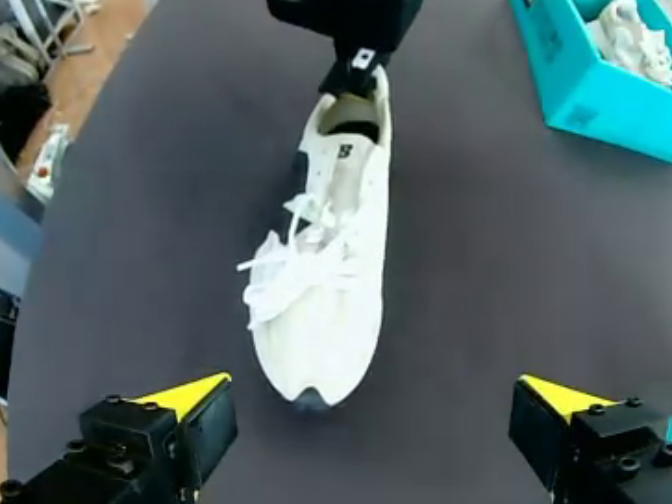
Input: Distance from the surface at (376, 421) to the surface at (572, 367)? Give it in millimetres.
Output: about 223 millimetres
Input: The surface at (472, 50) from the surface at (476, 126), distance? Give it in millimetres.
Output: about 160 millimetres
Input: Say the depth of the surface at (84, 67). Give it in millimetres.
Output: about 1473 millimetres
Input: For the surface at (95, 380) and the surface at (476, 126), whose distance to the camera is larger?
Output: the surface at (476, 126)
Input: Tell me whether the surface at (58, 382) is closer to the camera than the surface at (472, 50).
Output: yes
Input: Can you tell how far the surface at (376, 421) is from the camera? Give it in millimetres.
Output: about 336 millimetres
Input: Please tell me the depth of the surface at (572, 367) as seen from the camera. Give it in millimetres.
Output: about 356 millimetres
